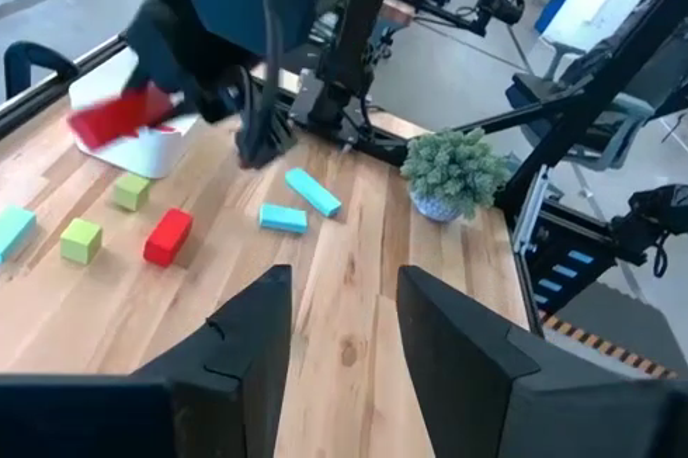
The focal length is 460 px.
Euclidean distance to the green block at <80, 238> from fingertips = 40.8 centimetres.
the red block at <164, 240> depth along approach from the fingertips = 33.8 centimetres.
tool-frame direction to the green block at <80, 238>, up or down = Down.
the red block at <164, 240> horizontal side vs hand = Left.
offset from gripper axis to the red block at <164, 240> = 16.4 centimetres to the left, 13.8 centimetres down.
